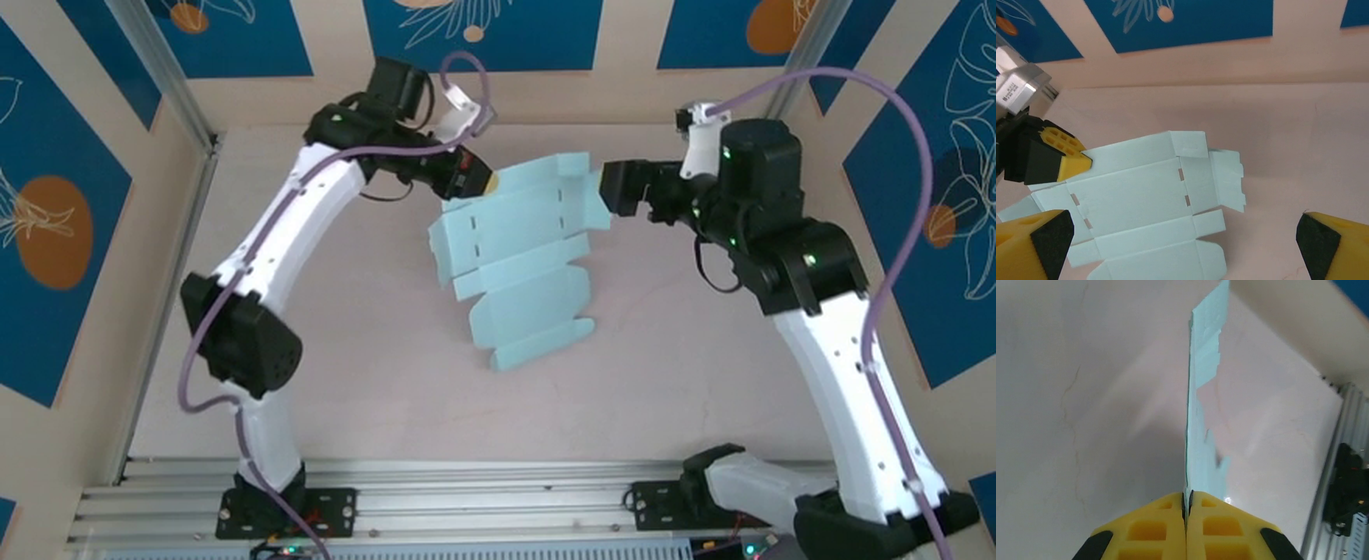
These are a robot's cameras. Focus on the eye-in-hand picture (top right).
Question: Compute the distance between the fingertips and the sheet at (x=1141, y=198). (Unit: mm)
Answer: 220 mm

